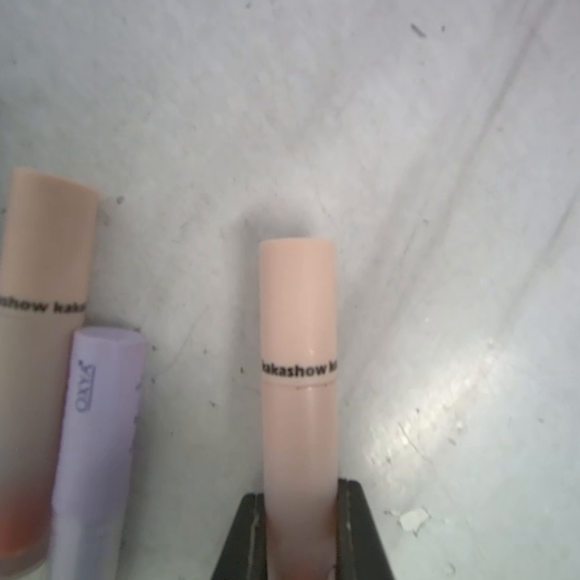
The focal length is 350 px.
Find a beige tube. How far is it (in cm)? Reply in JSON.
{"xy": [37, 345], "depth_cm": 8.2}
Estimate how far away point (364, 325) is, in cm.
9.5
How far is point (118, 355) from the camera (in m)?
0.083
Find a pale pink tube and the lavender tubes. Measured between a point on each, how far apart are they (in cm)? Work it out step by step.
Pale pink tube: at (297, 372), depth ≈ 7.6 cm
Lavender tubes: at (96, 453), depth ≈ 8.4 cm
Offset in the image plane ≈ 5.2 cm
Depth offset = 8.4 - 7.6 = 0.8 cm
Distance = √(offset in the image plane² + depth offset²) = √(5.2² + 0.8²) = 5.3 cm
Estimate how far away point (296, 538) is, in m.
0.081
